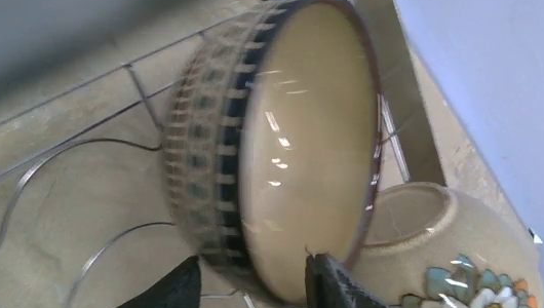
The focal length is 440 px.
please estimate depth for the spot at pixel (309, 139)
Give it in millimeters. 173 mm.
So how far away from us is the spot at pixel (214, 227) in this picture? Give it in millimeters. 121 mm.
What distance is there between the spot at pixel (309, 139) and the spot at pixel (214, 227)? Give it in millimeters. 66 mm.
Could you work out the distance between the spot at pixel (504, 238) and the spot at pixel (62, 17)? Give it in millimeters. 233 mm.
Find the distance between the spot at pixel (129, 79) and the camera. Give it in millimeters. 225 mm.
